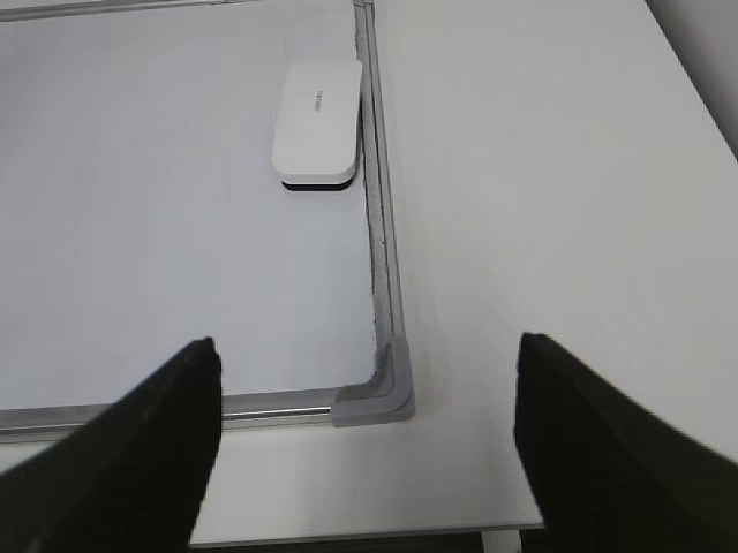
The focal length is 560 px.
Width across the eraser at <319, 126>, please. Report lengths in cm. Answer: 6.8 cm
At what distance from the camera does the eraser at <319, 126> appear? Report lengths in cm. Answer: 45.8 cm
